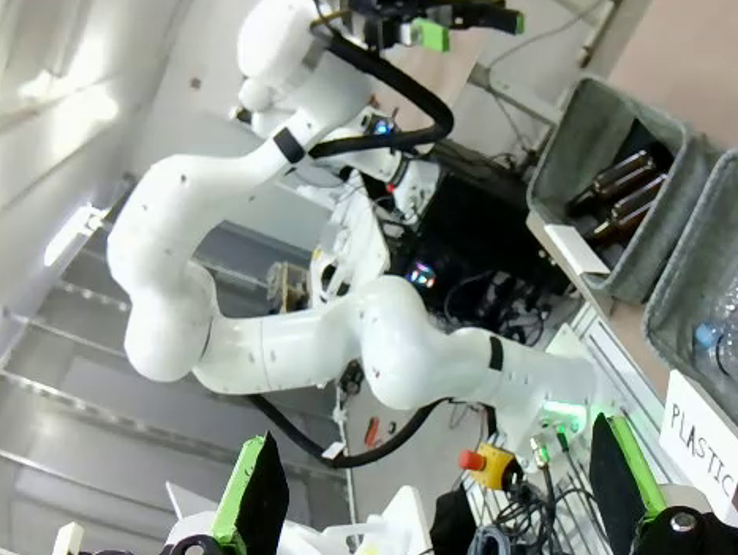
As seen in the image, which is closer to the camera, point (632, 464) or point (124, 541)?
point (632, 464)

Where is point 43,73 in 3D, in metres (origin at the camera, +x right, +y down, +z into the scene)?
(-1.693, -1.061, 2.538)

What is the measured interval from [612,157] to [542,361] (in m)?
0.335

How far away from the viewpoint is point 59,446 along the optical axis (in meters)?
2.851

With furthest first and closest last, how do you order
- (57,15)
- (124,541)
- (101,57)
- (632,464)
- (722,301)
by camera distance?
(101,57)
(124,541)
(57,15)
(722,301)
(632,464)

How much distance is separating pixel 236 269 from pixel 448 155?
3214mm

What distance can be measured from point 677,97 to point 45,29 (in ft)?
8.999

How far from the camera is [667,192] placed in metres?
0.551

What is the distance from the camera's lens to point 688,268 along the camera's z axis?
52.0cm

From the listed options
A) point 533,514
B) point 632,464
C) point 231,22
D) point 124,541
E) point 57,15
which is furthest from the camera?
point 231,22

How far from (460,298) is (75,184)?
293.9 centimetres

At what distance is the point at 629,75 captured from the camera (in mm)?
845

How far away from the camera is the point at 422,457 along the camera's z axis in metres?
2.751

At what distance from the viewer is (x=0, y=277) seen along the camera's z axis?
9.713 ft

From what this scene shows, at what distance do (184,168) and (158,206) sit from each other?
5.3cm

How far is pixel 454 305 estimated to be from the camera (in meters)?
2.630

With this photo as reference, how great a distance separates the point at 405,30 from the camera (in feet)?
1.705

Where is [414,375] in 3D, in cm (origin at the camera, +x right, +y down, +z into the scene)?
(6.0, 13.0, 76.3)

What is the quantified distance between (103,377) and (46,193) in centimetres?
123.0

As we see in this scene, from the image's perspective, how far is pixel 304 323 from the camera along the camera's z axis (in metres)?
0.786

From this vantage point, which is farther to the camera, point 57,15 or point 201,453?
point 201,453

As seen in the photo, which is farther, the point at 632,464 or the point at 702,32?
the point at 702,32

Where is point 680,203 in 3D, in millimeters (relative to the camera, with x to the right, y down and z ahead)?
(331, -84, 555)
